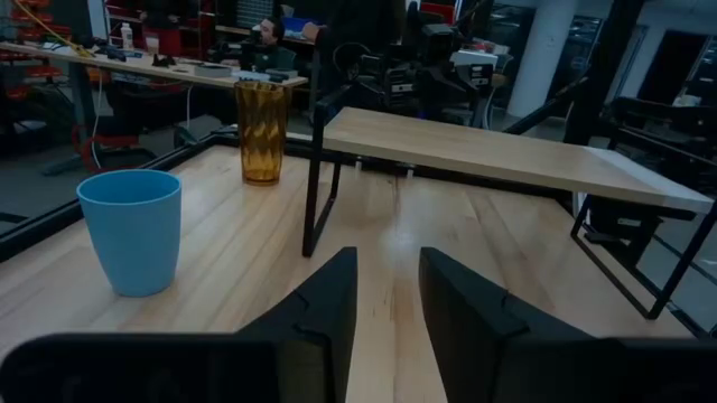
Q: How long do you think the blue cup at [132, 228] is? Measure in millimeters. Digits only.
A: 119
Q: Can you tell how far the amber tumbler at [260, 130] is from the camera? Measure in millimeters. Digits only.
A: 568
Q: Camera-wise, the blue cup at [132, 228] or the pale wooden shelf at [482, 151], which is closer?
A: blue cup
